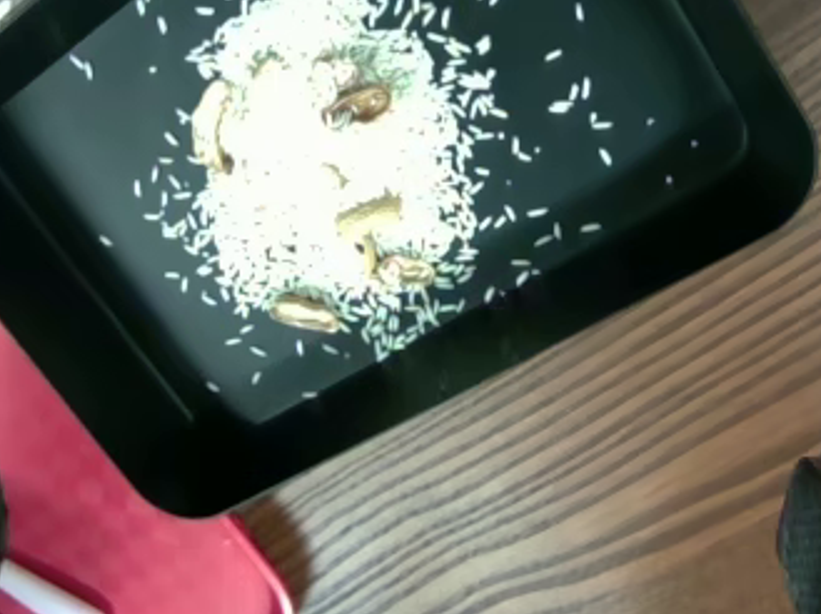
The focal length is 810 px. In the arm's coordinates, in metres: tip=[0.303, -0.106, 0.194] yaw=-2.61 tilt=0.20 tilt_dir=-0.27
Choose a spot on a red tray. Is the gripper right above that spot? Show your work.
Red tray: pixel (180, 577)
Where the gripper would land: (474, 137)
Gap right in the image ≈ -0.127 m
Gap up in the image ≈ -0.213 m
Image right, in the arm's axes = (cos(yaw), sin(yaw)) = (cos(-2.61), sin(-2.61)) = (-0.862, -0.507)
Image up, in the arm's axes = (-sin(yaw), cos(yaw)) = (0.507, -0.862)
Move = gap right × image right + gap up × image up = -0.127 × (-0.862, -0.507) + (-0.213) × (0.507, -0.862) = (0.001, 0.248) m
Goal = tip + move = (0.303, -0.106) + (0.001, 0.248) = (0.304, 0.142) m
Length of the move = √(0.001² + 0.248²) = 0.248 m
Lined up (within 0.02 m)? 0.248 ≥ 0.02, so no
